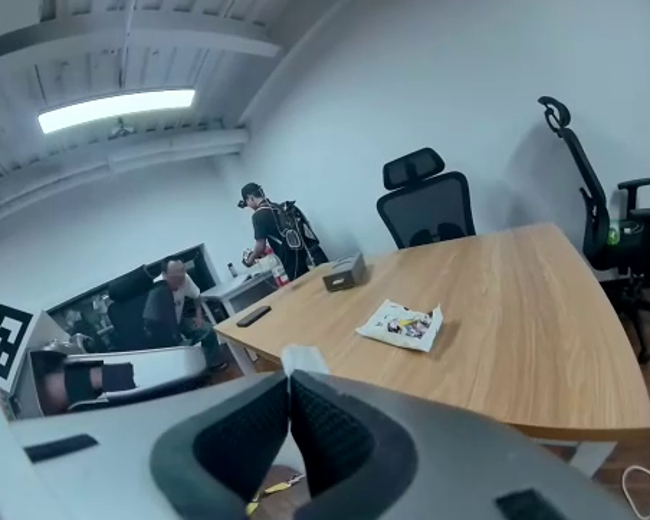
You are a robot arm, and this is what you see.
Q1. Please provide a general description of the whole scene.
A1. The photo shows an indoor workspace with pale walls and a lit ceiling fixture, viewed at a tilt. A light wooden table stands in the room with office chairs nearby. In the background, one person wearing a cap and a backpack is standing, while another is seated.

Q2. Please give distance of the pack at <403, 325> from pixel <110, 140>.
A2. 3.36 m

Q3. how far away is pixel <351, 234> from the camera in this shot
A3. 2.14 m

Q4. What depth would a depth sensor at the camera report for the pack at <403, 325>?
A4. 0.38 m

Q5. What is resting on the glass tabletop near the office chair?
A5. The tabletop is wood-patterned, not glass; a packet and a small box rest on it.

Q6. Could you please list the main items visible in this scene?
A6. Table, office chairs, packet, small box, two people, ceiling light.

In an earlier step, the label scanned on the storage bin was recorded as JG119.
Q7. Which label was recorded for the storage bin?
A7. The recorded label was JG119.

